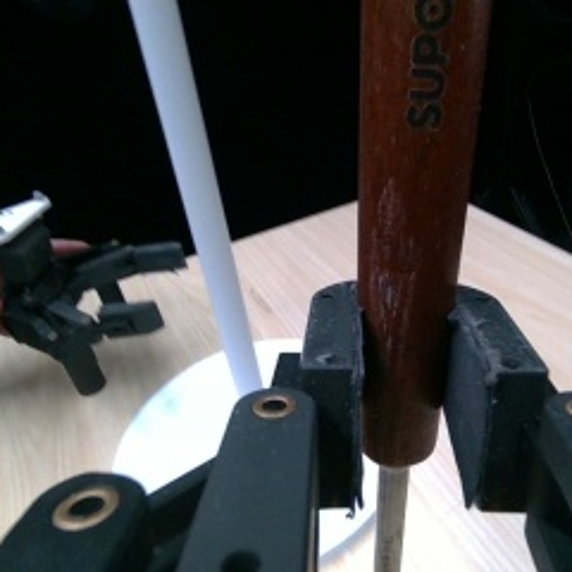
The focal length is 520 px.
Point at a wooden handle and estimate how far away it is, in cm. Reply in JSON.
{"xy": [423, 34], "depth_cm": 6.8}
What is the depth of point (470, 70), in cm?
7.2
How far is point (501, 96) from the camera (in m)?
1.308
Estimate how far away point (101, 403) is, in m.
0.436
